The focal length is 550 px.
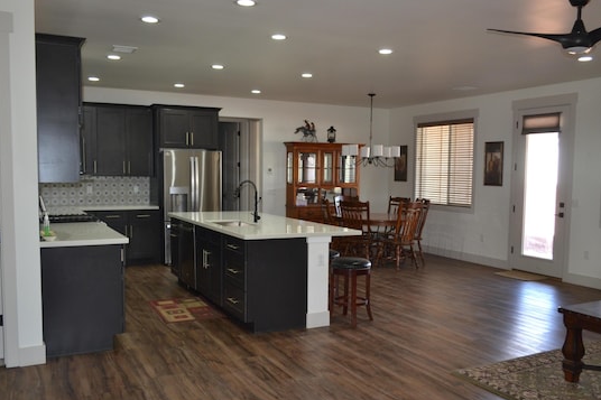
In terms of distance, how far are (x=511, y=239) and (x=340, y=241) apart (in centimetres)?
260

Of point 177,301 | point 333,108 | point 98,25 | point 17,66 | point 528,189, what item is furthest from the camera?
point 333,108

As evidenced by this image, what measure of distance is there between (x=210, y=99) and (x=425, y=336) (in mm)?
5758

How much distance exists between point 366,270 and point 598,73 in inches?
153

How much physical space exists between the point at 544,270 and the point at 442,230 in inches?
83.4

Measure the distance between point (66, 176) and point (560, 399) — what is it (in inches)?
153

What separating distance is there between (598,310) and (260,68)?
4.49 metres

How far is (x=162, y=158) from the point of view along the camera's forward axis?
809cm

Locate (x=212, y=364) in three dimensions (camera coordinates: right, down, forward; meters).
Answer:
(-0.64, 1.21, 4.00)

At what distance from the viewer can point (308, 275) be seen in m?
4.86

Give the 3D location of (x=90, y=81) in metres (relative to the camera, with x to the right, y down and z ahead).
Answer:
(-2.92, -1.65, 7.76)

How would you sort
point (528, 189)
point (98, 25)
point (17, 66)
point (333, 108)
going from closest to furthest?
point (17, 66) < point (98, 25) < point (528, 189) < point (333, 108)

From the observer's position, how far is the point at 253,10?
4.17 m

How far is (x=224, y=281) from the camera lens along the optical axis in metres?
5.16

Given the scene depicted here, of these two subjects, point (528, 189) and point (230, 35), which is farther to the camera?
point (528, 189)

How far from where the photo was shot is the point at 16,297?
3.90 metres

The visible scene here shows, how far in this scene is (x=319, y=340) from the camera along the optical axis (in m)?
4.57

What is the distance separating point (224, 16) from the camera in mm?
4336

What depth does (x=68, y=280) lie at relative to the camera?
419 cm

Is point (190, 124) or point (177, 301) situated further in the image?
point (190, 124)

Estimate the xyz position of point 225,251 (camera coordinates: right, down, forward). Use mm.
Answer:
(-696, 484, 5125)

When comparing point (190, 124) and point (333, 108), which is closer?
point (190, 124)

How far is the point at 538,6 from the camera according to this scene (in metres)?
3.88
